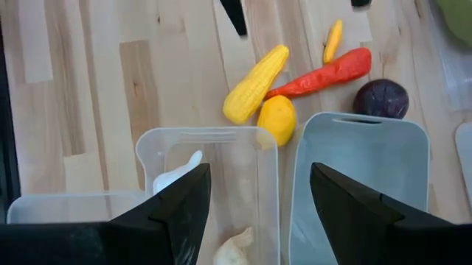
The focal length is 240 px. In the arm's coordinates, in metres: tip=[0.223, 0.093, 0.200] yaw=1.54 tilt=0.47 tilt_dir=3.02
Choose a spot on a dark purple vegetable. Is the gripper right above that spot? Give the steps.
Dark purple vegetable: pixel (380, 99)
Spot straight below the gripper: (238, 165)
Error right in the image ≈ 0.168 m
Error up in the image ≈ 0.080 m
Image right, in the arm's axes = (cos(yaw), sin(yaw)) = (cos(1.54), sin(1.54)) = (0.031, 1.000)
Image up, in the arm's axes = (-sin(yaw), cos(yaw)) = (-1.000, 0.031)
Move = error right · image right + error up · image up = 0.168 · (0.031, 1.000) + 0.080 · (-1.000, 0.031) = (-0.075, 0.170) m
Target = tip + move = (0.223, 0.093) + (-0.075, 0.170) = (0.148, 0.263) m
Length of the move = √((-0.075)² + 0.170²) = 0.186 m
Lined up (within 0.02 m)? 0.186 ≥ 0.02, so no
